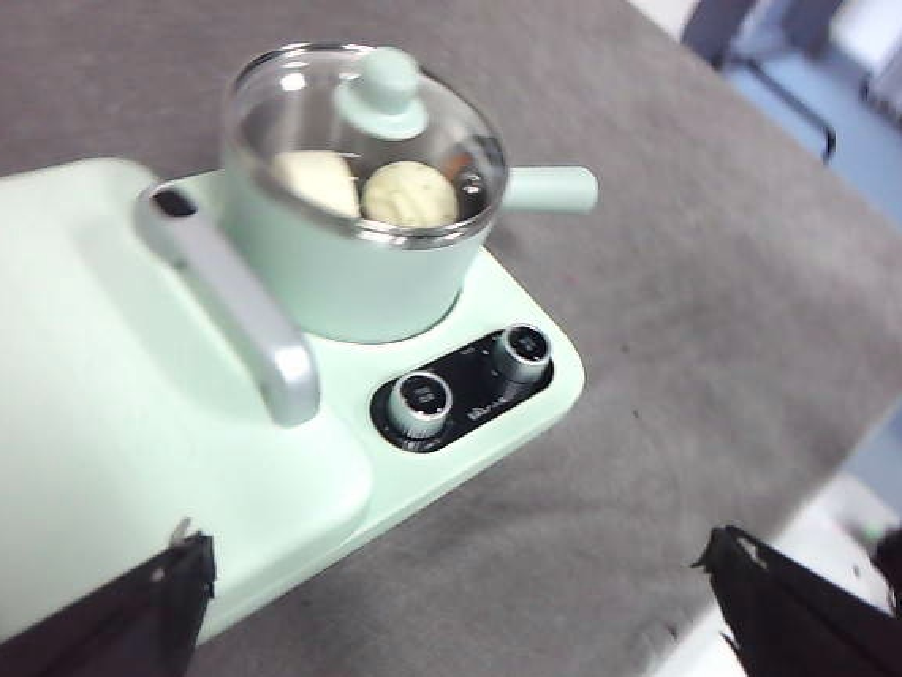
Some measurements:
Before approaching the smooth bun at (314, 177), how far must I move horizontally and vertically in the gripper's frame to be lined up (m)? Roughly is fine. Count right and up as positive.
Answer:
[-0.08, 0.04]
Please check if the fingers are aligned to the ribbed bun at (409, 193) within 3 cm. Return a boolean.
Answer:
false
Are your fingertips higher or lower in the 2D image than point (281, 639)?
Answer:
higher
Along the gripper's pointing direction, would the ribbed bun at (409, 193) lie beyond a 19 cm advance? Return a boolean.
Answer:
true
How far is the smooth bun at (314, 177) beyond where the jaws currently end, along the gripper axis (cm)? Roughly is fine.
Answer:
29
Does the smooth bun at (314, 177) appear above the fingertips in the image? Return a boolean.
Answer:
true
